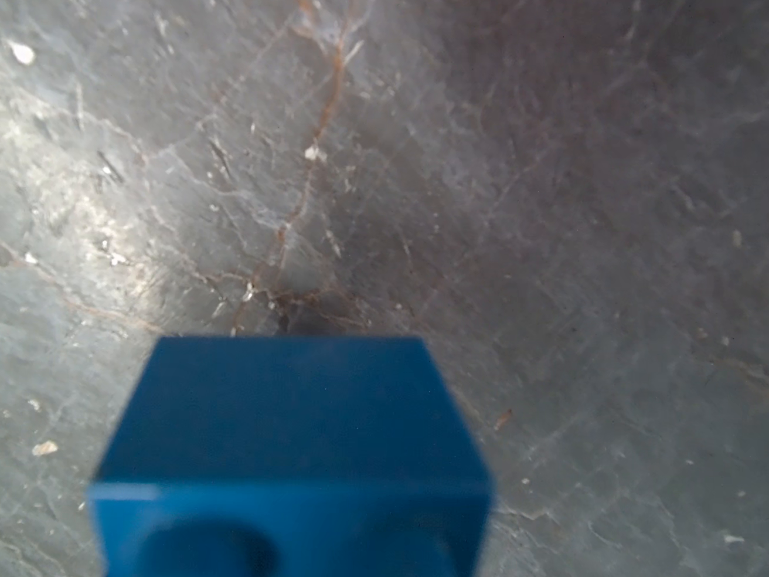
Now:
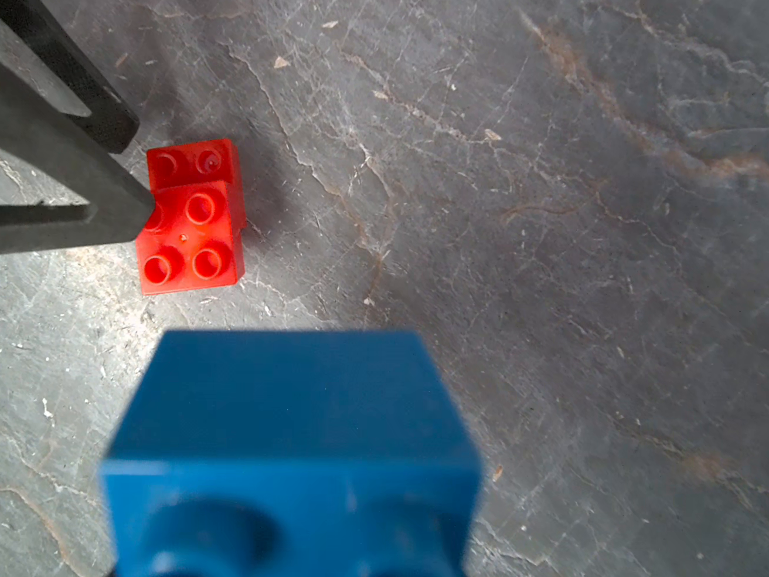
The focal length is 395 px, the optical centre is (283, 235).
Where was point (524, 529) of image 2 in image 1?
[526, 482]
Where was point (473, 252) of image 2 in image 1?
[530, 49]
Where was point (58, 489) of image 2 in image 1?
out of view
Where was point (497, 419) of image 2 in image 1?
[518, 347]
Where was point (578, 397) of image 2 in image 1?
[649, 311]
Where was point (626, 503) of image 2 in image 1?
[671, 444]
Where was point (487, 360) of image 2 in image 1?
[518, 258]
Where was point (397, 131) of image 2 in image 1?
out of view
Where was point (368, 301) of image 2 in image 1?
[314, 152]
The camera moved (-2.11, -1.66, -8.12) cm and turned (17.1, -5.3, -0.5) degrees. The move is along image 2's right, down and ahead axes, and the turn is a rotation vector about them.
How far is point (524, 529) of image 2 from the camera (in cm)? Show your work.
Same point in image 1: (526, 482)
Lens distortion: small, but non-square pixels can throw off triangulation
Depth: about 16.4 cm
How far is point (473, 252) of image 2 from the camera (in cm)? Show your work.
Same point in image 1: (530, 49)
Lens distortion: small, but non-square pixels can throw off triangulation
Depth: about 16.1 cm
